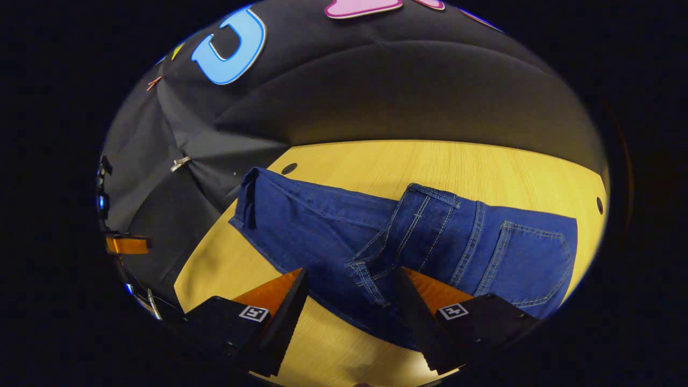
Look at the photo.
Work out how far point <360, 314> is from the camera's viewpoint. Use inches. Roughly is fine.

6

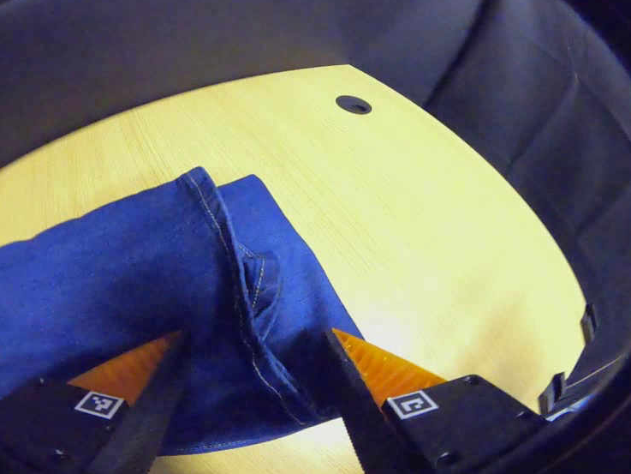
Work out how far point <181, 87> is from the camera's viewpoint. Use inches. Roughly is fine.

11

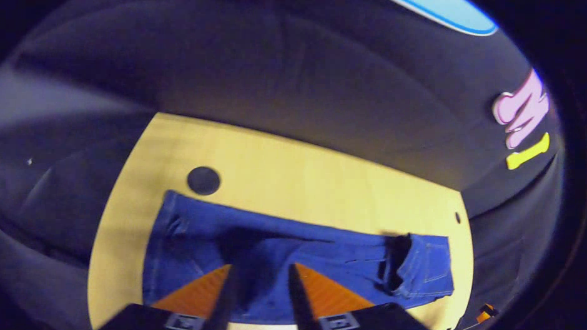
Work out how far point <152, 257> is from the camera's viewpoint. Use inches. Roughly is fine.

8

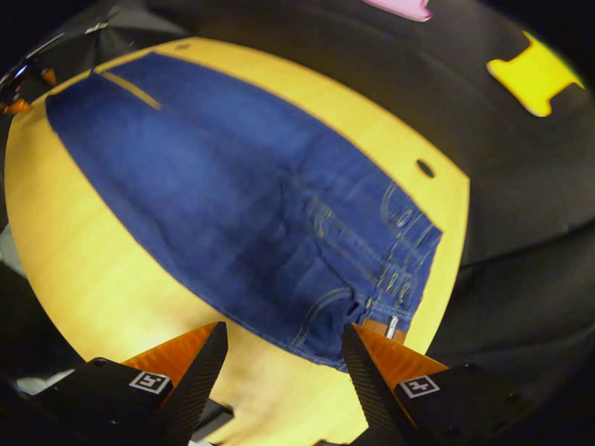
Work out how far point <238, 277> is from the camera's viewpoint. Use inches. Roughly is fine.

8

